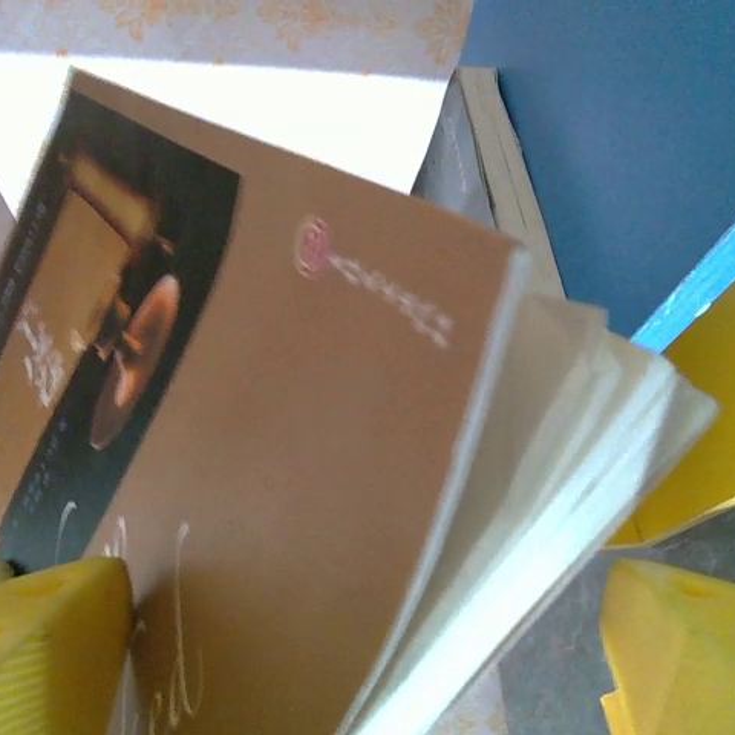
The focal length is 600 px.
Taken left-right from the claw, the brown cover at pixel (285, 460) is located 0.4 inches left.
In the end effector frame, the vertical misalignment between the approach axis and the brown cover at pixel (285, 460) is 1.0 inches up.
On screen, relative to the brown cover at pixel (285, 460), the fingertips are lower.
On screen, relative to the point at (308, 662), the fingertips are higher.
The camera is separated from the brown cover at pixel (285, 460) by 3.1 inches.
